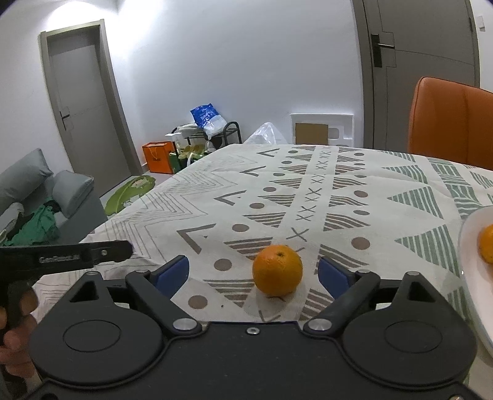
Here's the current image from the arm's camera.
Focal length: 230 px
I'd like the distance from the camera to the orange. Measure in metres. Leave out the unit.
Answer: 0.163
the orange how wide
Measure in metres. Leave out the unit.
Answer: 0.039
